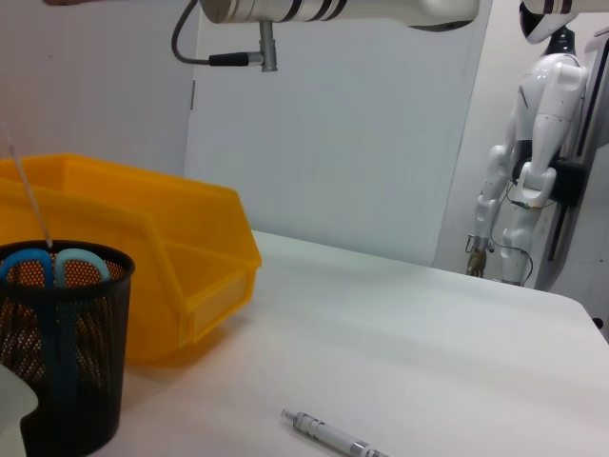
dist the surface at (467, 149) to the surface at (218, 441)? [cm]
Approx. 226.9 centimetres
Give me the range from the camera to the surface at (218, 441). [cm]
Approx. 36.6 centimetres
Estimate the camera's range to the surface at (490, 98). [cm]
Approx. 239.4 centimetres
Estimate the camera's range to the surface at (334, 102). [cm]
Approx. 82.7 centimetres
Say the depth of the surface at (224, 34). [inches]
Approx. 33.3 inches
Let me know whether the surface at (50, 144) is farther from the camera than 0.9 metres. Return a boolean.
False
